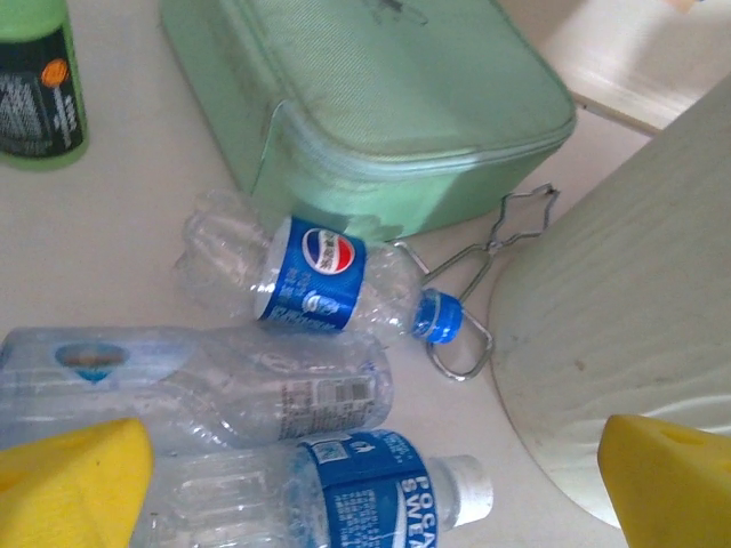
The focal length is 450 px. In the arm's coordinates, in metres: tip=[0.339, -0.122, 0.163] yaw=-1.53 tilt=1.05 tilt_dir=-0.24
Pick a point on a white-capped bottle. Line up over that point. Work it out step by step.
White-capped bottle: pixel (343, 497)
Spot straight below the gripper: (268, 484)
Gap right in the picture ≈ 0.027 m
Gap up in the picture ≈ -0.004 m
Picture right, in the arm's axes = (cos(yaw), sin(yaw)) = (cos(-1.53), sin(-1.53)) = (0.041, -0.999)
Picture up, in the arm's axes = (-sin(yaw), cos(yaw)) = (0.999, 0.041)
Move = gap right * picture right + gap up * picture up = 0.027 * (0.041, -0.999) + (-0.004) * (0.999, 0.041) = (-0.003, -0.027) m
New position = tip + move = (0.339, -0.122) + (-0.003, -0.027) = (0.336, -0.149) m
Distance to move = sqrt((-0.003)^2 + (-0.027)^2) = 0.027 m
Lined up already (within 0.02 m)? 0.027 >= 0.02, so no
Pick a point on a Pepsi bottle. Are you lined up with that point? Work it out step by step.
Pepsi bottle: pixel (326, 280)
Spot straight below the gripper: (268, 484)
Gap right in the picture ≈ 0.018 m
Gap up in the picture ≈ 0.090 m
Picture right, in the arm's axes = (cos(yaw), sin(yaw)) = (cos(-1.53), sin(-1.53)) = (0.041, -0.999)
Picture up, in the arm's axes = (-sin(yaw), cos(yaw)) = (0.999, 0.041)
Move = gap right * picture right + gap up * picture up = 0.018 * (0.041, -0.999) + 0.090 * (0.999, 0.041) = (0.091, -0.014) m
New position = tip + move = (0.339, -0.122) + (0.091, -0.014) = (0.430, -0.136) m
Distance to move = sqrt(0.091^2 + (-0.014)^2) = 0.092 m
Lined up (within 0.02 m)? 0.092 >= 0.02, so no
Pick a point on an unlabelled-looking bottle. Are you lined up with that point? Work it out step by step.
Unlabelled-looking bottle: pixel (194, 388)
Spot straight below the gripper: (268, 484)
Gap right in the picture ≈ -0.032 m
Gap up in the picture ≈ 0.034 m
Picture right, in the arm's axes = (cos(yaw), sin(yaw)) = (cos(-1.53), sin(-1.53)) = (0.041, -0.999)
Picture up, in the arm's axes = (-sin(yaw), cos(yaw)) = (0.999, 0.041)
Move = gap right * picture right + gap up * picture up = -0.032 * (0.041, -0.999) + 0.034 * (0.999, 0.041) = (0.033, 0.033) m
New position = tip + move = (0.339, -0.122) + (0.033, 0.033) = (0.372, -0.089) m
Distance to move = sqrt(0.033^2 + 0.033^2) = 0.047 m
Lined up (within 0.02 m)? 0.047 >= 0.02, so no
